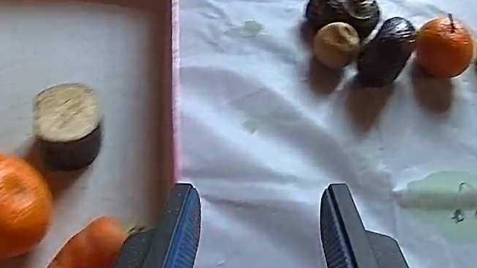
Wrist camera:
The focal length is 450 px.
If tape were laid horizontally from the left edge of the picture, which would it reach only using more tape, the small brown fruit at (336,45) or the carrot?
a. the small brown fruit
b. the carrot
a. the small brown fruit
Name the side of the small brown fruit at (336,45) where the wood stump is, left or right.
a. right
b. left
b. left
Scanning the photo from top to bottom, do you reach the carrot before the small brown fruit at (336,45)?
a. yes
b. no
b. no
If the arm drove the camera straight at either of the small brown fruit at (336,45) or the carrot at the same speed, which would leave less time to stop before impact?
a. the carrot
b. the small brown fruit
a. the carrot
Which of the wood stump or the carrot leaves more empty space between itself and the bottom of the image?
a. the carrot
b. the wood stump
b. the wood stump
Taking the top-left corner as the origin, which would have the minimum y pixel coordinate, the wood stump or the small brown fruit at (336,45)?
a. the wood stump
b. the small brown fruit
b. the small brown fruit
